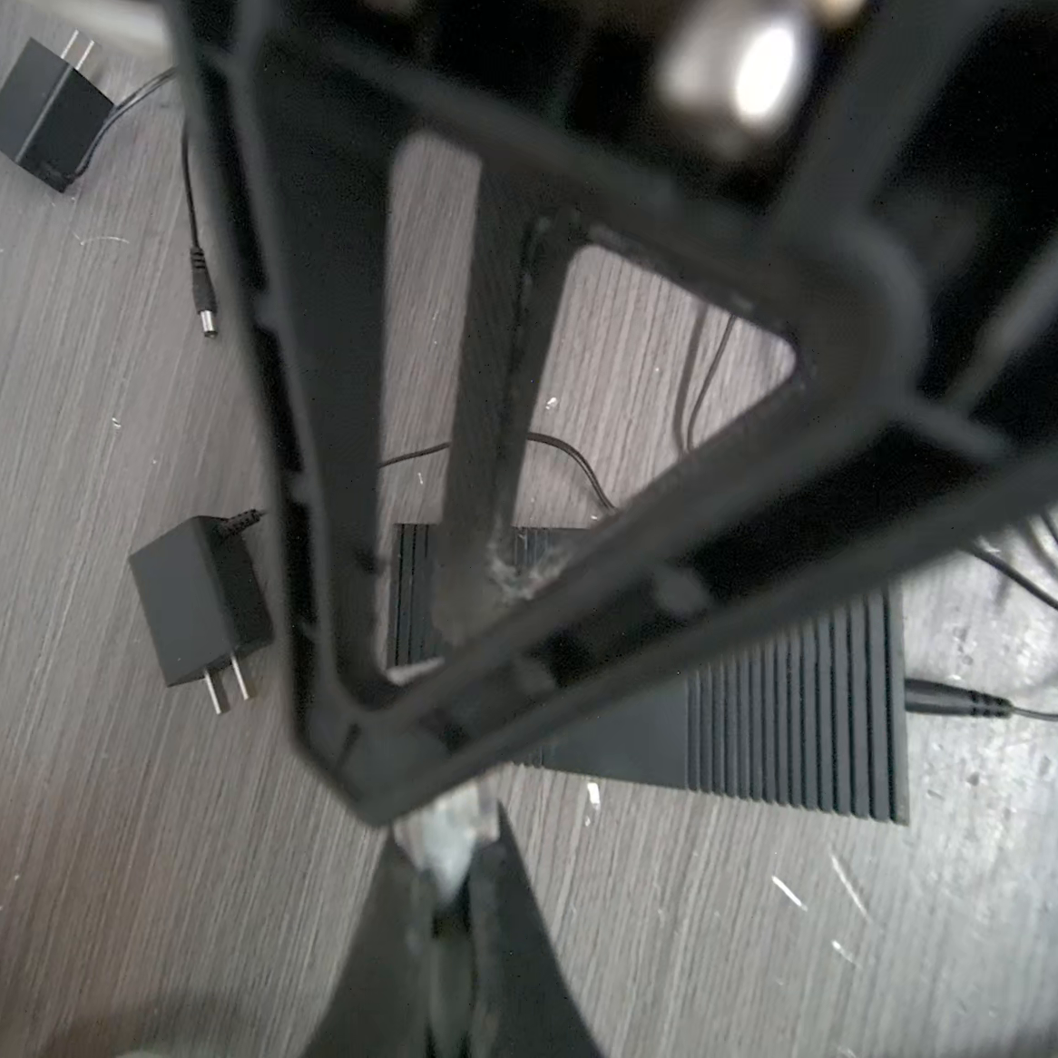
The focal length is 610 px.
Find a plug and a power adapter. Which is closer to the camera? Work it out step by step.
Plug: at (437, 832), depth ≈ 7.9 cm
Power adapter: at (201, 600), depth ≈ 22.0 cm
Depths: 7.9 < 22.0
Closer to the camera: plug
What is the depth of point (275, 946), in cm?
22.3
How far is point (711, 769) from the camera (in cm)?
16.4
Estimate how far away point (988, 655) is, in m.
0.170
